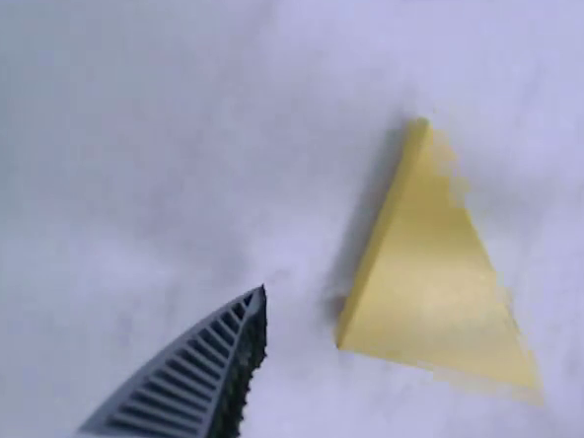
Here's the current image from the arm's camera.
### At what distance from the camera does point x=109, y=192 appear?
12.6 centimeters

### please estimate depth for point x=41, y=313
14.2 centimeters

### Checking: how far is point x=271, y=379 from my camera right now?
15.2 centimeters

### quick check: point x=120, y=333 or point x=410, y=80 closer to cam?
point x=410, y=80

